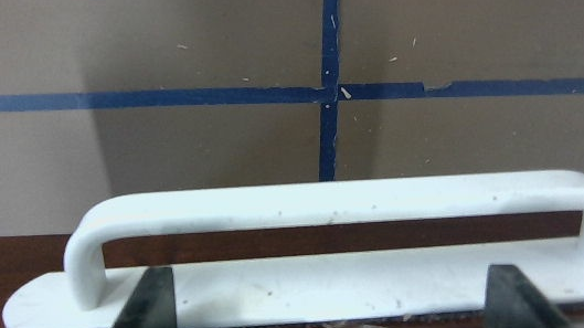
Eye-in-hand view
* **Hand cam up/down from the gripper's centerline for the tape crossing @ (329, 92):** Up
* **EE-frame delta to the white handle @ (338, 201):** 0.002 metres right, 0.024 metres up and 0.005 metres back
* **fingertip approach offset of the tape crossing @ (329, 92):** 0.150 metres
